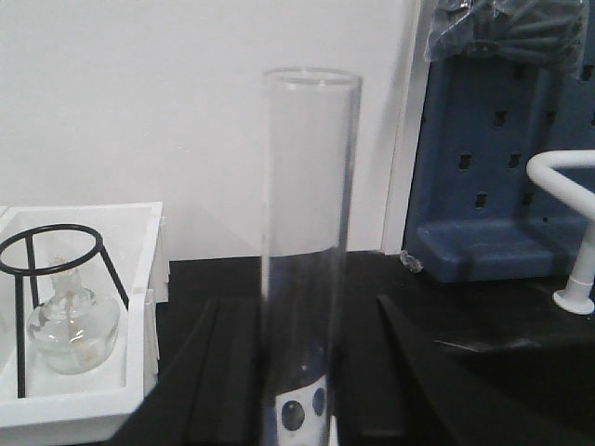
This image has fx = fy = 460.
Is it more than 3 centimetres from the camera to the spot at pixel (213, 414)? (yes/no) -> Yes
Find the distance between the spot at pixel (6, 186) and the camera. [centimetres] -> 53.6 centimetres
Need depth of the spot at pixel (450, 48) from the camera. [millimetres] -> 464 millimetres
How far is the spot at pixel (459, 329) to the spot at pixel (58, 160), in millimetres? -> 497 millimetres
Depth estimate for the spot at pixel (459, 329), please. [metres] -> 0.507 metres
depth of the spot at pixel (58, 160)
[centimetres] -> 53.4 centimetres
